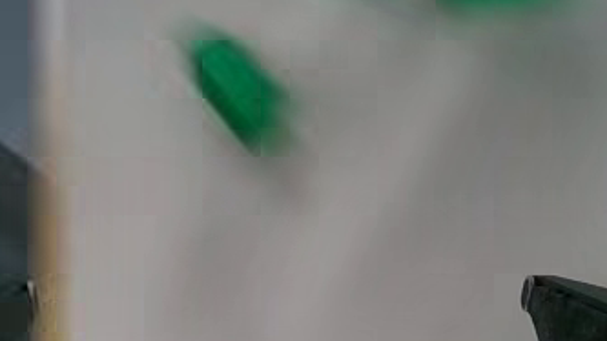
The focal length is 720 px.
- Not the length, the width: how wide is the small green block at x=237, y=90?
- ~1.6 centimetres.
- Need depth of the small green block at x=237, y=90 from the camera.
- ~18.3 centimetres.
